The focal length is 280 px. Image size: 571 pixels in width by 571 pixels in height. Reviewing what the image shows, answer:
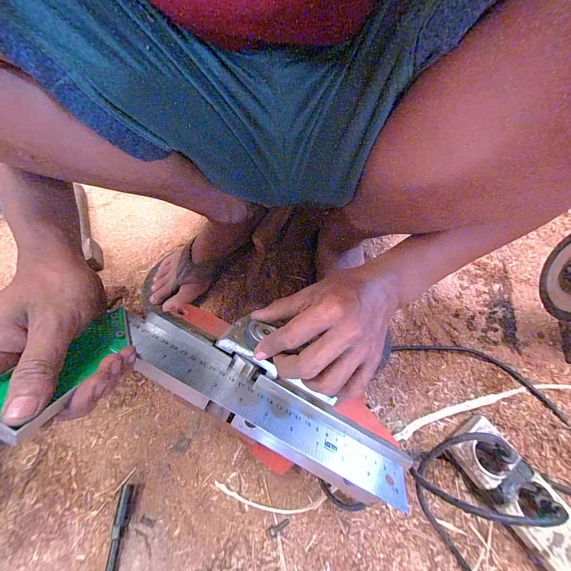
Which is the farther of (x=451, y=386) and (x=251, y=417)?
(x=451, y=386)

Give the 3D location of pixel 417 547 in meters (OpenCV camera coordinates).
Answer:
(0.149, 0.295, 0.320)

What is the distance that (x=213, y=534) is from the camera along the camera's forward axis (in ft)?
1.065

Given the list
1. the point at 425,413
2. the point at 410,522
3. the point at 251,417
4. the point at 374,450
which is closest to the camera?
the point at 251,417

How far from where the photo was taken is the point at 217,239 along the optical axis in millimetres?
471

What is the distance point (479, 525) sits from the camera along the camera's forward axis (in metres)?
0.325

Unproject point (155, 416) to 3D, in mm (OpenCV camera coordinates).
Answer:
(-181, 183, 396)

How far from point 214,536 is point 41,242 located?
0.354 metres

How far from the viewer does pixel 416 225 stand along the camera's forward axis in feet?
0.915

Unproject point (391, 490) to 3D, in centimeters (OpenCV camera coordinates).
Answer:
(9.4, 18.1, 25.1)

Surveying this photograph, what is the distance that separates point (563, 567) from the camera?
284mm

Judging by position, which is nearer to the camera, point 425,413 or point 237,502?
point 237,502

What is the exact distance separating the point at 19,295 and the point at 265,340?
176 millimetres

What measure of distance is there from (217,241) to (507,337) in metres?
0.492

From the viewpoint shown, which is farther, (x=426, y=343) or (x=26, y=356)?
(x=426, y=343)

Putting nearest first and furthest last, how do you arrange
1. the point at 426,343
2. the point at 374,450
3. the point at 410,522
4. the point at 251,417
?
the point at 251,417
the point at 374,450
the point at 410,522
the point at 426,343

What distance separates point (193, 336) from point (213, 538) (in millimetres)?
243

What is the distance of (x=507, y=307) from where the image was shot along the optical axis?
47.8 cm

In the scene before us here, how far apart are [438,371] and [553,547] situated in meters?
0.197

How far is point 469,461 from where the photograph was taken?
32.6 centimetres

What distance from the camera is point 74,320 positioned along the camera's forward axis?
0.201 m

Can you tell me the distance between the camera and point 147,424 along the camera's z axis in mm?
391

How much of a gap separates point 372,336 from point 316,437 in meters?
0.105
